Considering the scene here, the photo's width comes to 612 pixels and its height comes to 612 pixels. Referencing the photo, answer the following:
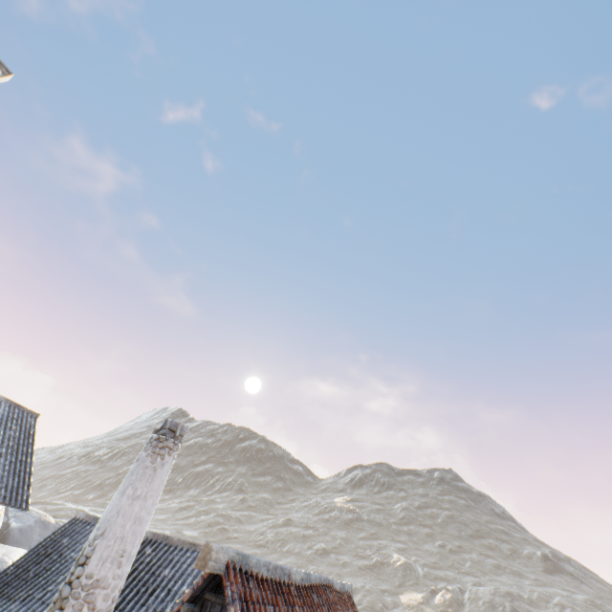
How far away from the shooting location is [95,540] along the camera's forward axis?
561 cm

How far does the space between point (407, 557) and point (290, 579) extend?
64973 mm

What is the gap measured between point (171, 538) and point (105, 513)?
10.7ft

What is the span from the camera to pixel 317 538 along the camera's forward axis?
58.2 meters

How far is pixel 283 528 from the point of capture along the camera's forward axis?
61.4 metres

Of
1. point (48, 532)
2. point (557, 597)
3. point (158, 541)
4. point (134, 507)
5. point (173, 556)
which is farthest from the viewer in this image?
point (557, 597)

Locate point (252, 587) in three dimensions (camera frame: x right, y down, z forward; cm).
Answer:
(-88, 466, 506)

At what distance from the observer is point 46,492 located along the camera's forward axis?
7756 cm

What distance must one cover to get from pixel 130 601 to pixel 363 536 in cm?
7047

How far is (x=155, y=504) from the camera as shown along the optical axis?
20.9 ft

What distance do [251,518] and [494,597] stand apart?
45472 millimetres

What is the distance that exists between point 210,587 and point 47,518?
36340 mm

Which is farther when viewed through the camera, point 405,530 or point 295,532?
point 405,530

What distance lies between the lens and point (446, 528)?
7244 cm

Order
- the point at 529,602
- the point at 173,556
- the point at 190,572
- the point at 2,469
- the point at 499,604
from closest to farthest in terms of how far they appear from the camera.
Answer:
the point at 190,572
the point at 173,556
the point at 2,469
the point at 499,604
the point at 529,602

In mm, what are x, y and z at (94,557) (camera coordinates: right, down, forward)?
(-3753, 4465, 5422)

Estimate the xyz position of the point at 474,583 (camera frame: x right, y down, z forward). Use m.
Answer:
(26.53, 43.66, 48.09)

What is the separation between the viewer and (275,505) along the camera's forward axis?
77.7 metres

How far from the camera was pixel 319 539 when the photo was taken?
57.7 metres

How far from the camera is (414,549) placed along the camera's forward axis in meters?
59.8

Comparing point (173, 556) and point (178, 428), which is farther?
point (173, 556)

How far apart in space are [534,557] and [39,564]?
9190 centimetres

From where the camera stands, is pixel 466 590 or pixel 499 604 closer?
pixel 499 604
